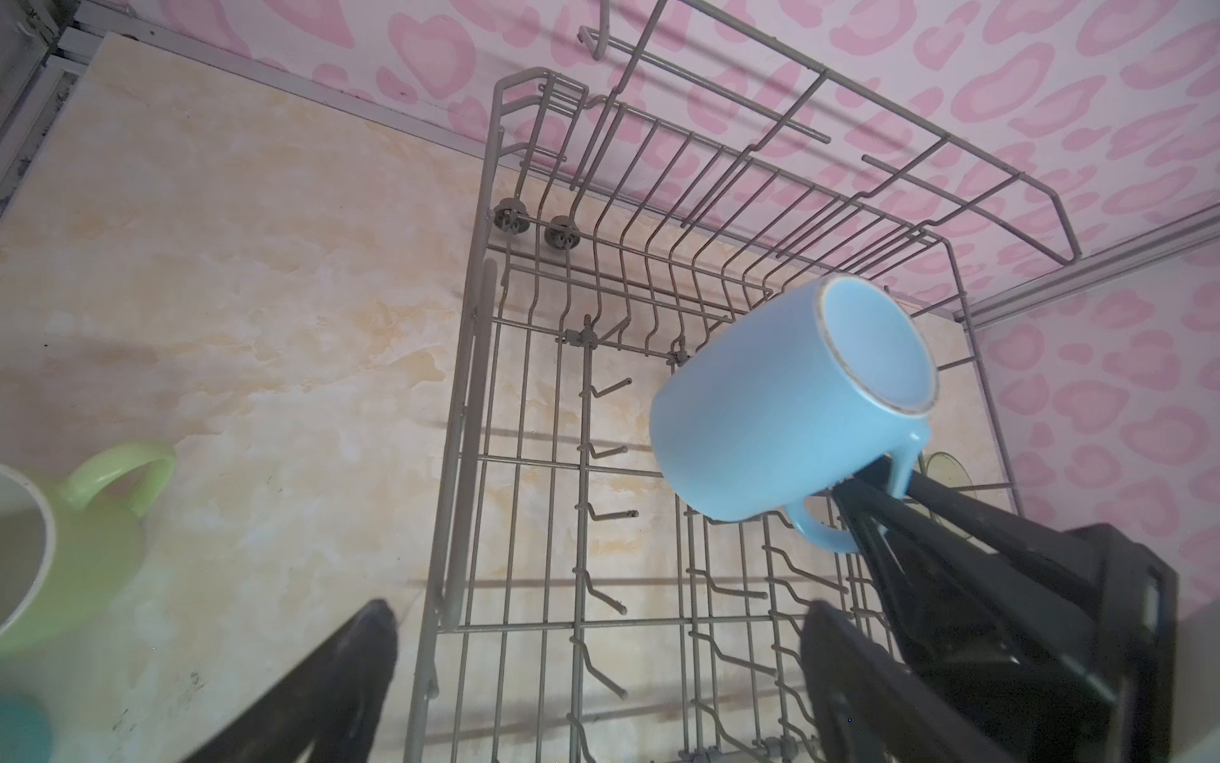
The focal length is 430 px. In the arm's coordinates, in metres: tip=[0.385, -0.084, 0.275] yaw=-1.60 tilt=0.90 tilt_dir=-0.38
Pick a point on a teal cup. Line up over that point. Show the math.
Teal cup: at (807, 393)
Going straight down, the gripper lands at: (449, 578)
Error right in the image ≈ 0.085 m
Error up in the image ≈ 0.064 m
Image right, in the arm's axes = (cos(yaw), sin(yaw)) = (cos(-1.60), sin(-1.60)) = (-0.029, -1.000)
Image up, in the arm's axes = (-sin(yaw), cos(yaw)) = (1.000, -0.029)
Move = error right × image right + error up × image up = 0.085 × (-0.029, -1.000) + 0.064 × (1.000, -0.029) = (0.062, -0.087) m
Goal = tip + move = (0.385, -0.084) + (0.062, -0.087) = (0.447, -0.171) m
Distance to move = √(0.062² + (-0.087)²) = 0.107 m
Lined up before the move (within 0.02 m)? 0.107 ≥ 0.02, so no
